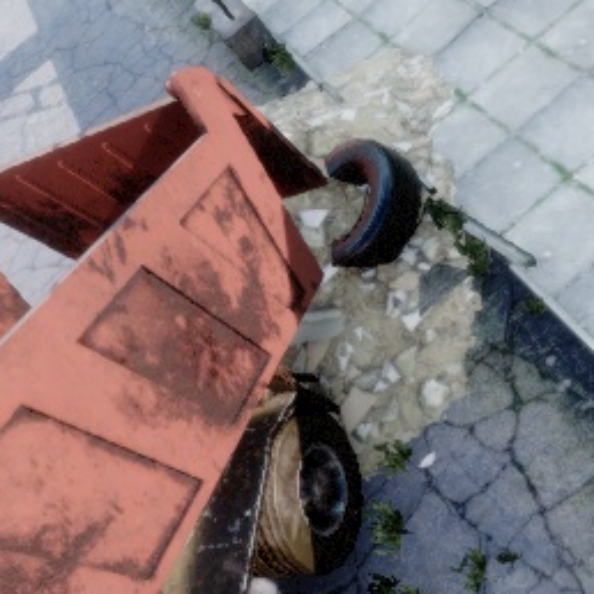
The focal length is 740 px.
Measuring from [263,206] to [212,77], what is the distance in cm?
95

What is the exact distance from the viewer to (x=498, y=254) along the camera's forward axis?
690cm

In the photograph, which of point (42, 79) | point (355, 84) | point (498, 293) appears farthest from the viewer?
point (42, 79)

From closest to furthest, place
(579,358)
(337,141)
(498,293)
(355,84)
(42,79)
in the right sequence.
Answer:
(579,358), (498,293), (337,141), (355,84), (42,79)

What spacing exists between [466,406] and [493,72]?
13.9 feet

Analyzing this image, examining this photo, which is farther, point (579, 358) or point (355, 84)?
point (355, 84)

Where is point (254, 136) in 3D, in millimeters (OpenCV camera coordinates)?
(-280, -1238, 6038)

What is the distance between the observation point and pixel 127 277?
4.29m

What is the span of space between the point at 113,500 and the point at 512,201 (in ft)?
16.1

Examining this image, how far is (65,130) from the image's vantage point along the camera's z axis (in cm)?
1398

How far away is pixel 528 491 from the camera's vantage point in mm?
5431

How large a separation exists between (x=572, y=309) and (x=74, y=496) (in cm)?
426

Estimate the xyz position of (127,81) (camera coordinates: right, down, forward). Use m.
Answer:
(-2.76, -3.65, 13.69)

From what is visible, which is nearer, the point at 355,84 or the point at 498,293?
the point at 498,293

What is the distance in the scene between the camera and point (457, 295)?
6.84 metres

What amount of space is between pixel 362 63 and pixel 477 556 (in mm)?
6834

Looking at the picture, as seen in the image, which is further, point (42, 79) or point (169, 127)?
point (42, 79)

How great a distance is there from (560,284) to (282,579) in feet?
11.6

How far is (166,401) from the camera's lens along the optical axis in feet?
14.1

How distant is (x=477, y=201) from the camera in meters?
7.44

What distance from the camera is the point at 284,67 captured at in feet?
35.4

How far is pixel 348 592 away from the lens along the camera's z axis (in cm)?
585

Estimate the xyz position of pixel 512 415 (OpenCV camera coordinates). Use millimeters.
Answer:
(1809, 994, 5875)
